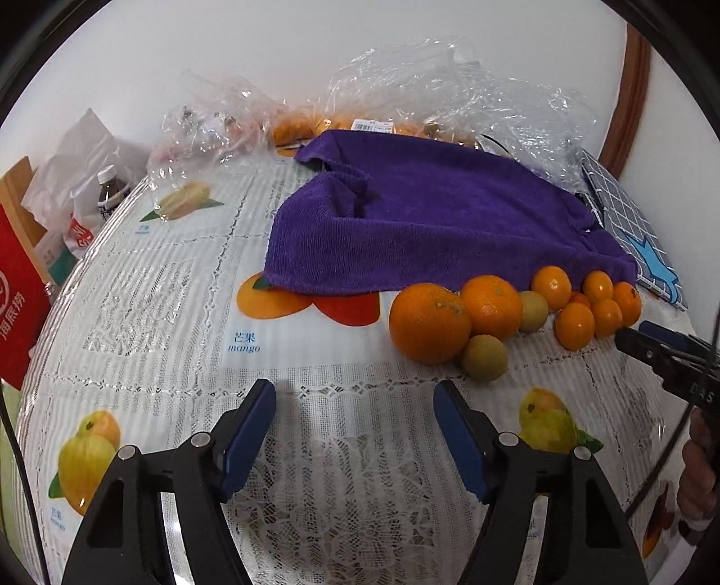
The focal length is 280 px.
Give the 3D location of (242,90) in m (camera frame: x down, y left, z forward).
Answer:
(-0.286, 0.145, 0.248)

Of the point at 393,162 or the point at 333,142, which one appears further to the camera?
the point at 393,162

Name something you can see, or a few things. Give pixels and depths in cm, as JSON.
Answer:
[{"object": "tabletop", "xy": [149, 293], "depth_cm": 14.9}]

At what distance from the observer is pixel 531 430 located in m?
0.115

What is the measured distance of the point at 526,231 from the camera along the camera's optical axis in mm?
233

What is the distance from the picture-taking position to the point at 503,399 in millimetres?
127

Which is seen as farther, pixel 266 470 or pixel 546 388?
pixel 546 388

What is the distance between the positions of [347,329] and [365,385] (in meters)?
0.033

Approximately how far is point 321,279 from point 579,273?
21.4 cm

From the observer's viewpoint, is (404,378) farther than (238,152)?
No

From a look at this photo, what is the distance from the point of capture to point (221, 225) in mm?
196

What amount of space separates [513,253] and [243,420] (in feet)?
0.586

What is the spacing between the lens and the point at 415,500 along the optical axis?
9.4 cm

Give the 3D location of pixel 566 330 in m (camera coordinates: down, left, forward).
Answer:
(0.012, -0.140, 0.144)

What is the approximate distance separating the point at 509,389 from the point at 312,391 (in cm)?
10.4

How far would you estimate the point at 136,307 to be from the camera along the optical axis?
0.461 ft

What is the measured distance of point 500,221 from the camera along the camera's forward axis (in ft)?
0.771

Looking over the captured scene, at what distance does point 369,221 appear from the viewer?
0.476 ft
